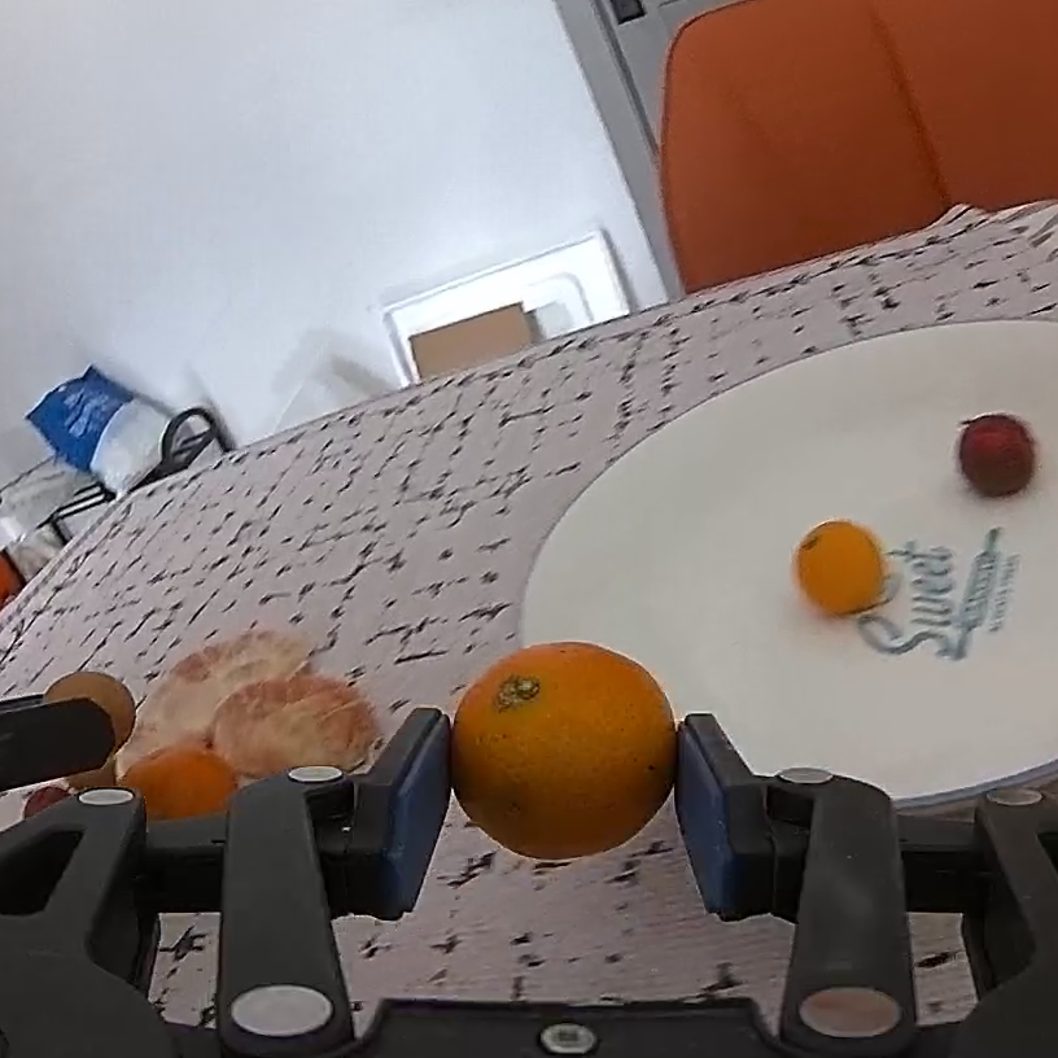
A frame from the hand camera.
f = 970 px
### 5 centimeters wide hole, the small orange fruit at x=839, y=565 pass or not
yes

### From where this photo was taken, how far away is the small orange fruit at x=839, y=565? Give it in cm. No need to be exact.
Maybe 25 centimeters.

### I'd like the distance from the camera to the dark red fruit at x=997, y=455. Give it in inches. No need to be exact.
Roughly 11 inches from the viewpoint.

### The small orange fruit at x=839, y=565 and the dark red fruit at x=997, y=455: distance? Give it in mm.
Roughly 65 millimeters.

